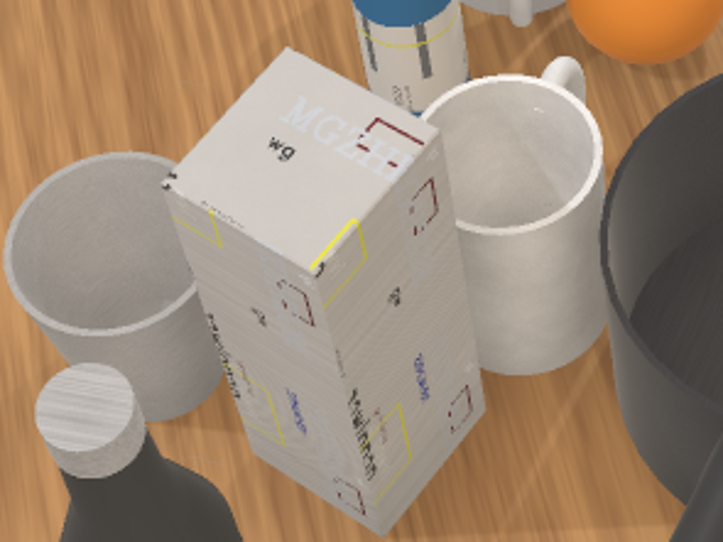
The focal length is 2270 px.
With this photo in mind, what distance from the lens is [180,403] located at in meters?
0.925

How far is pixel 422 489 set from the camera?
903mm

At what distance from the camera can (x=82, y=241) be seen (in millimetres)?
923

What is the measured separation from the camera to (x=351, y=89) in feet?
2.527

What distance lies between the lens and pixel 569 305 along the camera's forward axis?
2.926 feet

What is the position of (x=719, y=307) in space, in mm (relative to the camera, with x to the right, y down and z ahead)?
(145, 15, 927)

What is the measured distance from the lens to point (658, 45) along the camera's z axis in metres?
0.965

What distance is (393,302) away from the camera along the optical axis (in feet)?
2.603

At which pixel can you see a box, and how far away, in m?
(332, 285), 0.747 m

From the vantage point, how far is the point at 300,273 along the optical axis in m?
0.739
